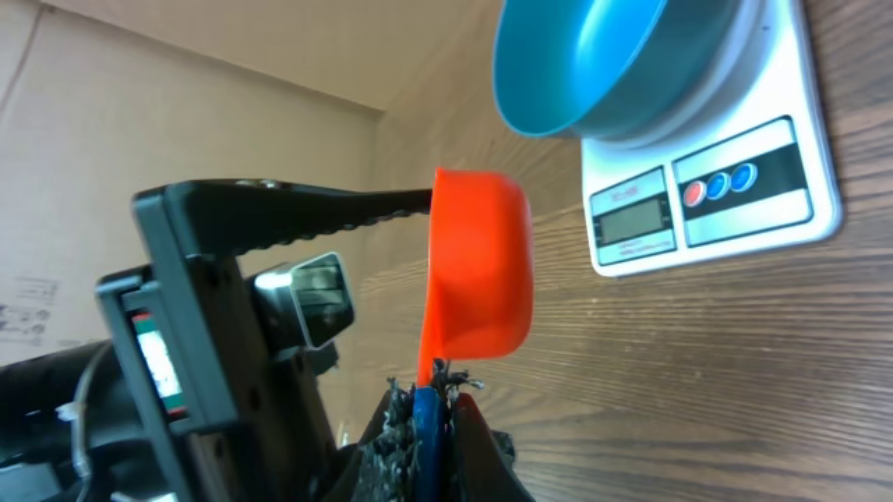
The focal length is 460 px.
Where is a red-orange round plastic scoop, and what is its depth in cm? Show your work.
Pixel: (479, 308)
Opposite edges: (473, 357), (488, 174)
Apparent span = sqrt((488 - 473)**2 + (357 - 174)**2) = 184 px
True span ~ 4.9 cm
Distance = focal length * true span / apparent span = 460 * 4.9 / 184 = 12.2 cm
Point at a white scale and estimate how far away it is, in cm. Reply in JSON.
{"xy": [712, 187], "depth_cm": 25.7}
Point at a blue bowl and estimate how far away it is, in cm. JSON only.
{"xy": [600, 60], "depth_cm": 32.6}
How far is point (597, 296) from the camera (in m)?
0.35
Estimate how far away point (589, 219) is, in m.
0.34
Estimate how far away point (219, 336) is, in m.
0.12
